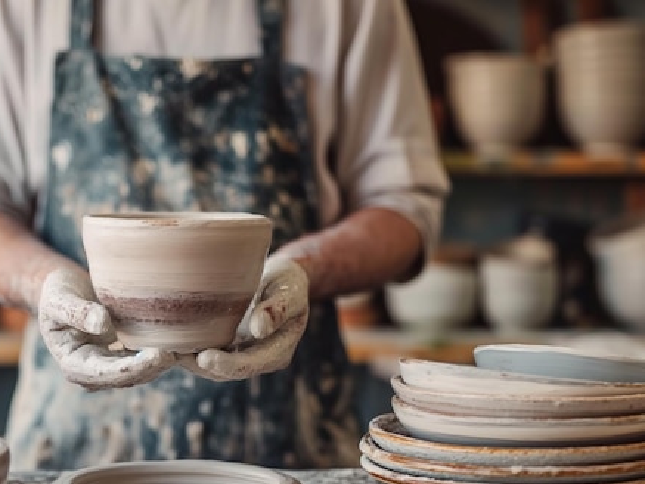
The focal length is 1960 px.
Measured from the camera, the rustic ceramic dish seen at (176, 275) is 1.59 meters away.
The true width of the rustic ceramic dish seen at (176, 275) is 0.14 meters.
